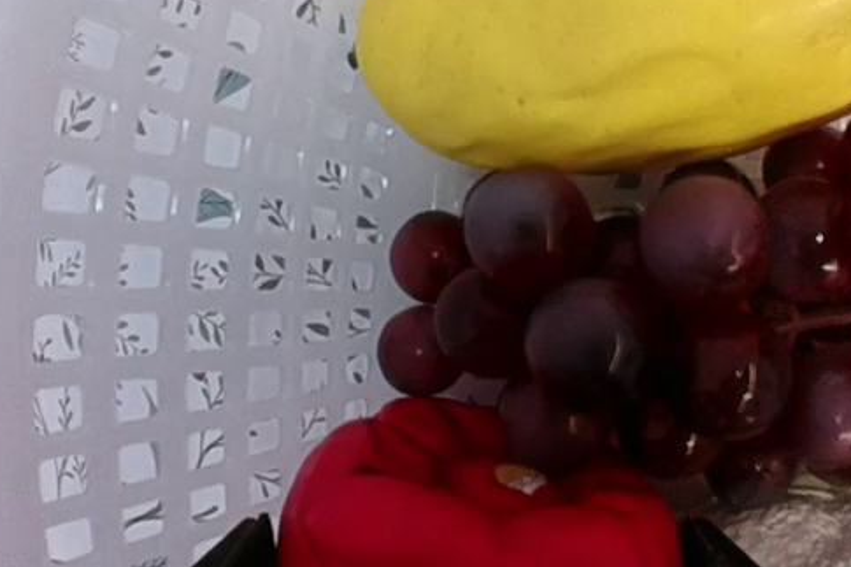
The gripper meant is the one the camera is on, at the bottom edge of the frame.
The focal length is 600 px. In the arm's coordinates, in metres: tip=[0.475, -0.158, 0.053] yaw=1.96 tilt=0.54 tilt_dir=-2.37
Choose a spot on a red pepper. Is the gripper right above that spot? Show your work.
Red pepper: at (479, 539)
Where the gripper would land: (475, 552)
Offset right in the picture ≈ 0.005 m
Offset up in the picture ≈ 0.011 m
Picture right, in the arm's axes = (cos(yaw), sin(yaw)) = (cos(1.96), sin(1.96)) = (-0.379, 0.925)
Picture up, in the arm's axes = (-sin(yaw), cos(yaw)) = (-0.925, -0.379)
Move = offset right × picture right + offset up × picture up = 0.005 × (-0.379, 0.925) + 0.011 × (-0.925, -0.379) = (-0.012, 0.000) m
Goal = tip + move = (0.475, -0.158) + (-0.012, 0.000) = (0.463, -0.158) m
Length of the move = √((-0.012)² + 0.000²) = 0.012 m
Lined up (within 0.02 m)? 0.012 < 0.02, so yes
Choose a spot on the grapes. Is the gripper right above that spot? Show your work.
Grapes: at (743, 346)
Where the gripper would land: (475, 552)
Offset right in the picture ≈ 0.041 m
Offset up in the picture ≈ 0.037 m
Picture right, in the arm's axes = (cos(yaw), sin(yaw)) = (cos(1.96), sin(1.96)) = (-0.379, 0.925)
Picture up, in the arm's axes = (-sin(yaw), cos(yaw)) = (-0.925, -0.379)
Move = offset right × picture right + offset up × picture up = 0.041 × (-0.379, 0.925) + 0.037 × (-0.925, -0.379) = (-0.050, 0.024) m
Goal = tip + move = (0.475, -0.158) + (-0.050, 0.024) = (0.425, -0.134) m
Length of the move = √((-0.050)² + 0.024²) = 0.055 m
Lined up (within 0.02 m)? 0.055 ≥ 0.02, so no
